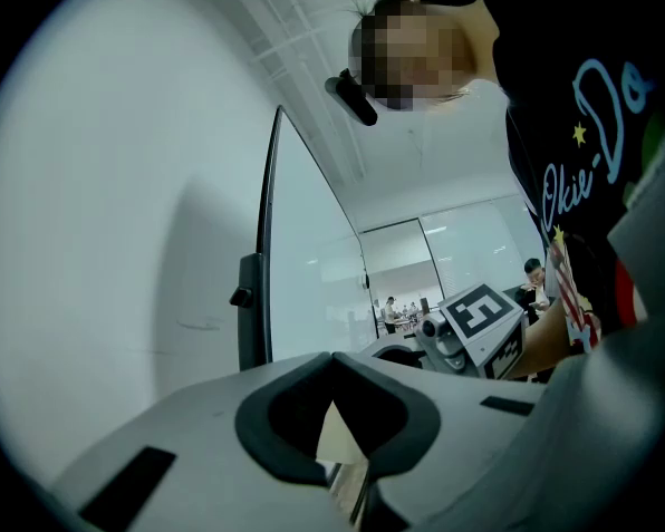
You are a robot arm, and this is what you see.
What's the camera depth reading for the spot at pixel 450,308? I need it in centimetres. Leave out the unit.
15.5
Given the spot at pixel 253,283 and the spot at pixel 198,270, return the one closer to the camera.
spot at pixel 253,283
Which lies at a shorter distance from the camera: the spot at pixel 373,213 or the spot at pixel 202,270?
spot at pixel 202,270
